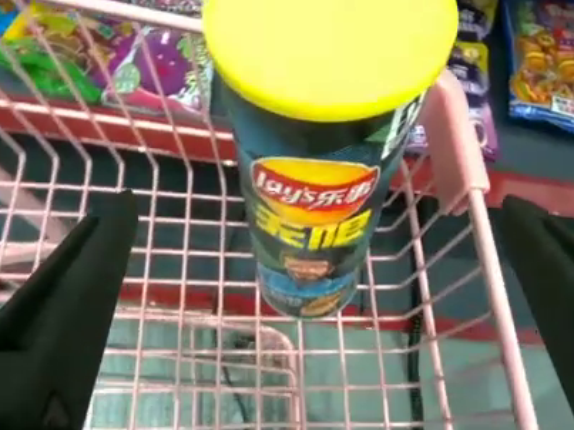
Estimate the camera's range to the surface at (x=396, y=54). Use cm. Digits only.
12.0

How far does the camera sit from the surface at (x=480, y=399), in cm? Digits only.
93.1

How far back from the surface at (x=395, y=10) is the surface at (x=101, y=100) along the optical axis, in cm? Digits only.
33.3

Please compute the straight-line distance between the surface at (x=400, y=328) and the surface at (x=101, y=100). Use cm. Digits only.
63.7

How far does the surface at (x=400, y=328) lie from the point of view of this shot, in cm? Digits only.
84.3

